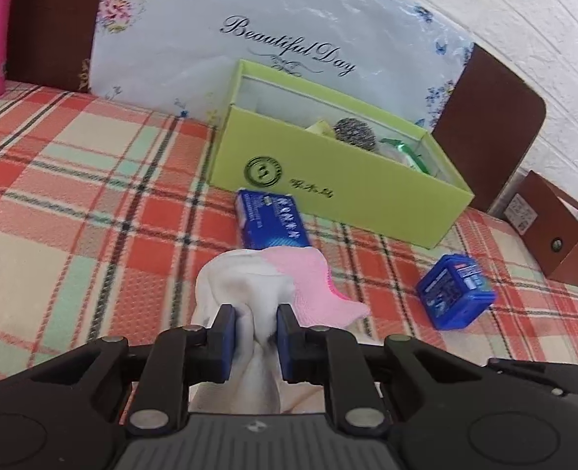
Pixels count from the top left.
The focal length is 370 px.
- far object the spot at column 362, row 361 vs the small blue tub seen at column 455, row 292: The small blue tub seen at column 455, row 292
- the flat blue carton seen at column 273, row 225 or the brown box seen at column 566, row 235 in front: The flat blue carton
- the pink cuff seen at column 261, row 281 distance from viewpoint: 155 mm
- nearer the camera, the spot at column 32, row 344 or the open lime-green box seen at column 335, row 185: The spot at column 32, row 344
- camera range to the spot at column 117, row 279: 236 mm
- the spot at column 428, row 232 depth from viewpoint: 407 mm
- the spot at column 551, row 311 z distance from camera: 456 mm
